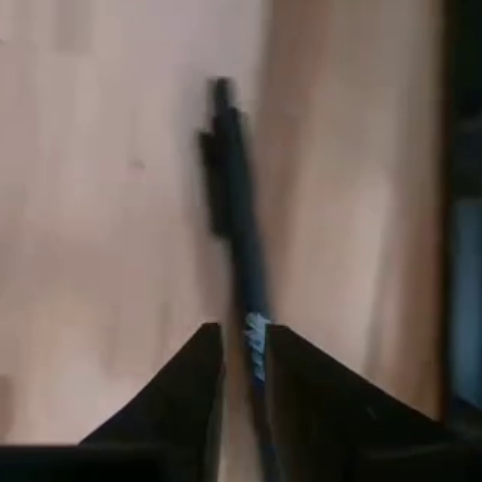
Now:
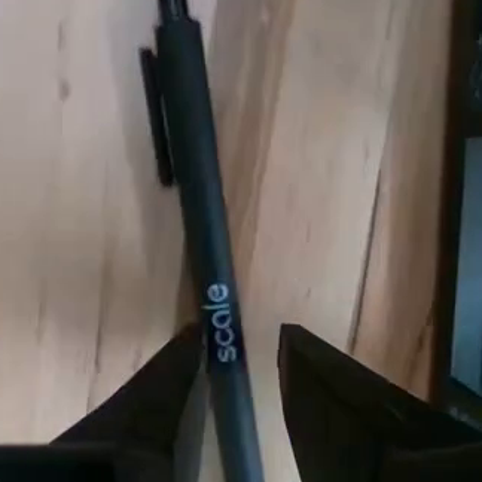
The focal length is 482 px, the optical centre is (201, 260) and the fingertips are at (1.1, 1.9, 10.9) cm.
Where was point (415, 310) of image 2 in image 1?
[420, 340]
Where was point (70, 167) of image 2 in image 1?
[140, 225]
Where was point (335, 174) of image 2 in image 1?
[352, 228]
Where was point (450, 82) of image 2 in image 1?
[442, 156]
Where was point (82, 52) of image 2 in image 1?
[151, 135]
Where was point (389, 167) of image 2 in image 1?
[395, 223]
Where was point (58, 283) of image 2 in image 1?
[127, 321]
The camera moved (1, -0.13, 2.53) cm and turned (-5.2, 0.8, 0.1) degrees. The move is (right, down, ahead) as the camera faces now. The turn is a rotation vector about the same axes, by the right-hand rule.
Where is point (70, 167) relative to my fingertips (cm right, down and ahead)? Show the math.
In image 1: (140, 225)
Lens distortion: small
Corrected for the turn = (140, 225) rotated by (5.2, -0.8, -0.1) degrees = (132, 181)
Disparity in x = 132 - 70 = 62 px
Pixels from centre = 132 - 201 = -69 px
Depth = (focal length * move right - pixels from centre * move ahead) / disparity = (482 * 1 - (-69) * 2.53) / 62 = (482 - (-174.57)) / 62 = 656.57 / 62 = 10.6 cm
Right of the camera = (x - centre x) * depth / focal length = (70 - 201) * 10.6 / 482 = -2.9 cm
Down from the camera = (y - centre y) * depth / focal length = (167 - 260) * 10.6 / 482 = -2.0 cm
Offset = (right, down, depth) - fingertips = (-2.9, -2.0, 10.6) - (1.1, 1.9, 10.9) = (-4.0, -3.9, -0.3) cm
Between the fingers? no
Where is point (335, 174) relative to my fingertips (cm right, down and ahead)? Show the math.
In image 1: (352, 228)
Lens distortion: small
Corrected for the turn = (352, 228) rotated by (5.2, -0.8, -0.1) degrees = (346, 184)
Disparity in x = 346 - 335 = 11 px
Pixels from centre = 346 - 201 = 145 px
Depth = (focal length * move right - pixels from centre * move ahead) / disparity = (482 * 1 - 145 * 2.53) / 11 = (482 - 366.85) / 11 = 115.15 / 11 = 10.5 cm
Right of the camera = (x - centre x) * depth / focal length = (335 - 201) * 10.5 / 482 = 2.9 cm
Down from the camera = (y - centre y) * depth / focal length = (174 - 260) * 10.5 / 482 = -1.9 cm
Offset = (right, down, depth) - fingertips = (2.9, -1.9, 10.5) - (1.1, 1.9, 10.9) = (1.8, -3.8, -0.4) cm
Between the fingers? no
